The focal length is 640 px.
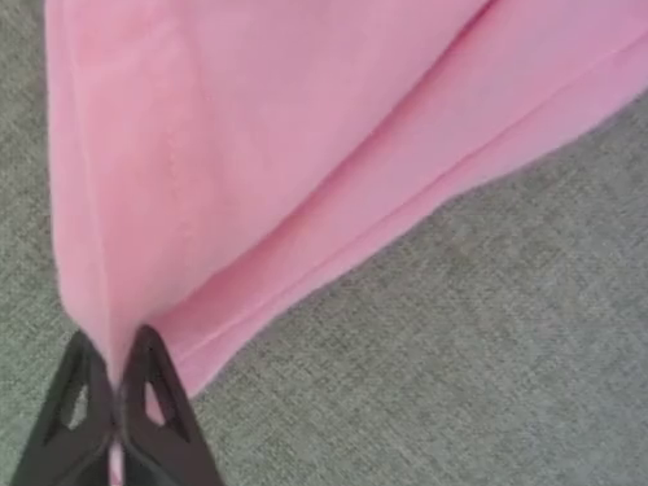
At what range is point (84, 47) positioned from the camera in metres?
0.10

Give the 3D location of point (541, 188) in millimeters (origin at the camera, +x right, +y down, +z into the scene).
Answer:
(42, -11, 145)

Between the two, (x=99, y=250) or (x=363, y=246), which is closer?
(x=99, y=250)

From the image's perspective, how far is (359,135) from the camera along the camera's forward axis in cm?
11.8

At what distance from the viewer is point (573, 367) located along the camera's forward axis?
6.19 inches

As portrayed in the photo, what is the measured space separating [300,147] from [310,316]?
1.44 inches

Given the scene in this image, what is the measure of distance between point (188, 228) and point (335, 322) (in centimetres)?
3.9

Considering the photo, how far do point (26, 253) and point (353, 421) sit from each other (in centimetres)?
7.7

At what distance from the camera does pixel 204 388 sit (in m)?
0.13

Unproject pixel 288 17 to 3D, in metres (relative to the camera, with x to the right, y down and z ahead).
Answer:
(-0.006, -0.039, 0.112)

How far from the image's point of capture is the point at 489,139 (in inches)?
5.13

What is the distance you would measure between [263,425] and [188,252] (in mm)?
44

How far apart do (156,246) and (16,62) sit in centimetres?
4.4

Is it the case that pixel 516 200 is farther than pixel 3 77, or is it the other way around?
pixel 516 200

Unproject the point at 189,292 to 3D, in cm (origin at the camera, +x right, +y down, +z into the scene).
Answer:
(-2.4, 0.9, 11.2)

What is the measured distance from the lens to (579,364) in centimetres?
15.8

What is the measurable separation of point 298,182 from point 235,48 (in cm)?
2.6

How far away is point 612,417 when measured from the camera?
0.541 feet

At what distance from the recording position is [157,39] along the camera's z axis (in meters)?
0.11

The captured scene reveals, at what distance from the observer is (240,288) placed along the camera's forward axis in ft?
0.38
